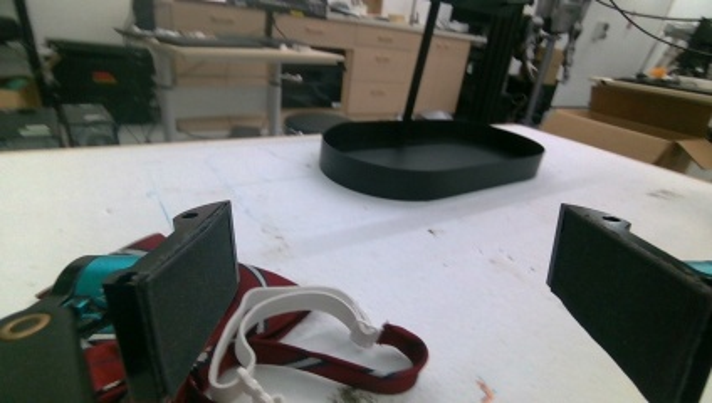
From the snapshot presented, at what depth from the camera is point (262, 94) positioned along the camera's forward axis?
1992 millimetres

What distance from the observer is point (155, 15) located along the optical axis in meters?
1.507

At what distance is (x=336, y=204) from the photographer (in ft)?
1.006

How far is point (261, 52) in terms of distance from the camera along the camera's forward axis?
4.619 ft

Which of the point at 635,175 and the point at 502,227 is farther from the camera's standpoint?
the point at 635,175

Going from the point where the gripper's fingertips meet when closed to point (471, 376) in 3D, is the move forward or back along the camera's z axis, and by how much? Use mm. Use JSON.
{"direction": "forward", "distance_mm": 51}

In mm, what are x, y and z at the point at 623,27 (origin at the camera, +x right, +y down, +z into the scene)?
(2726, -1774, 3684)

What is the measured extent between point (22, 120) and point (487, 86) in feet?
5.470

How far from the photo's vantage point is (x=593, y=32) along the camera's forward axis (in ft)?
12.438

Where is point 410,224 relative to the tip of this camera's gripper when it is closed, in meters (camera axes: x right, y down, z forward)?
(0.033, 0.010, 0.176)

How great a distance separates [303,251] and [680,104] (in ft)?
6.860

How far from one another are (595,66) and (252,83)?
3.780 m

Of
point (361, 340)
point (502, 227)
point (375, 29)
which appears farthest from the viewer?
point (375, 29)

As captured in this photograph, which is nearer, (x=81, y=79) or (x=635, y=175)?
(x=635, y=175)

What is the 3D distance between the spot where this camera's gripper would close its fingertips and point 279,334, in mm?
88

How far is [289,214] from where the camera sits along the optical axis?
281 millimetres

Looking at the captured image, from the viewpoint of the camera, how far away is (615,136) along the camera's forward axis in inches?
59.56

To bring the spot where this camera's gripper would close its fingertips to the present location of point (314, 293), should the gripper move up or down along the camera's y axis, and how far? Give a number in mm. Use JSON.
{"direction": "down", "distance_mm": 35}

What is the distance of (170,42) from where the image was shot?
128.5 centimetres

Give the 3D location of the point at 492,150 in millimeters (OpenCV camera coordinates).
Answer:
(191, -72, 510)

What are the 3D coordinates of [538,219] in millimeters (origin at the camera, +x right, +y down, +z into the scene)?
(165, 16, 329)

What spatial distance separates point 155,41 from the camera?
1.289 meters

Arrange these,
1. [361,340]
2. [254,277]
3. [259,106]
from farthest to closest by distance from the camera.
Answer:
[259,106], [254,277], [361,340]

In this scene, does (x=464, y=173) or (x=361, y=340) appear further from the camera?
(x=464, y=173)

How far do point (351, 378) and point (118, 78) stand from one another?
8.950 feet

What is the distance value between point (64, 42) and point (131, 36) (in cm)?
116.7

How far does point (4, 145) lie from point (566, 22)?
3912 mm
